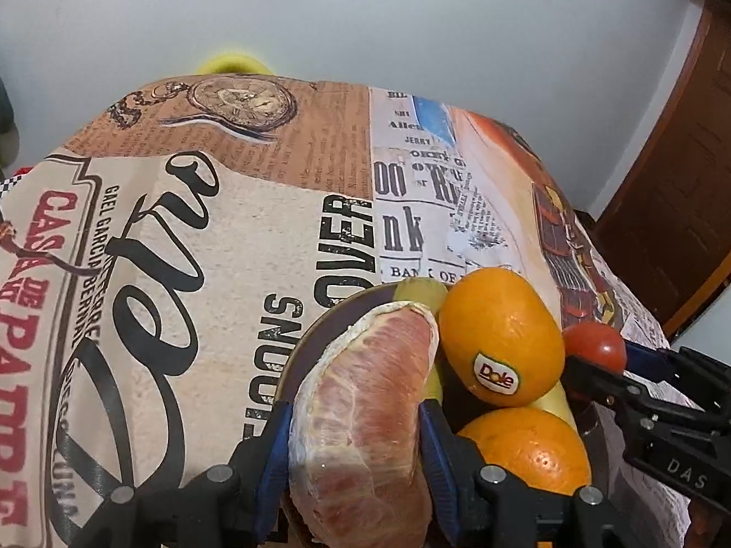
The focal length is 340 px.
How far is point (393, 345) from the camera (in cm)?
12.1
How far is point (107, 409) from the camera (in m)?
0.127
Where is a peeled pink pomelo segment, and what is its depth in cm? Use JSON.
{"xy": [358, 491], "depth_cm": 8.9}
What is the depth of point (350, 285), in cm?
21.8
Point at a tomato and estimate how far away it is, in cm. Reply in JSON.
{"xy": [595, 342], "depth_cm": 15.5}
